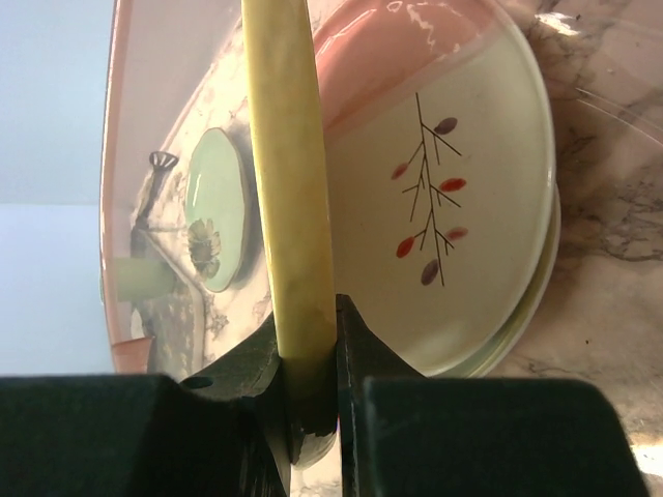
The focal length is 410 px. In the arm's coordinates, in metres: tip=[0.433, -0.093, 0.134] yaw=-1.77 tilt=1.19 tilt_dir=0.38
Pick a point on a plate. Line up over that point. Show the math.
Plate: at (440, 145)
Going straight down, the gripper lands at: (440, 292)
Gap right in the picture ≈ 0.004 m
Gap up in the picture ≈ 0.068 m
Picture right, in the arm's axes = (cos(yaw), sin(yaw)) = (cos(-1.77), sin(-1.77)) = (-0.198, -0.980)
Picture up, in the arm's axes = (-sin(yaw), cos(yaw)) = (0.980, -0.198)
Move = gap right · picture right + gap up · picture up = 0.004 · (-0.198, -0.980) + 0.068 · (0.980, -0.198) = (0.066, -0.017) m
Goal = tip + move = (0.433, -0.093) + (0.066, -0.017) = (0.499, -0.110) m
Length of the move = √(0.066² + (-0.017)²) = 0.068 m
Lined up already (within 0.02 m)? 0.068 ≥ 0.02, so no
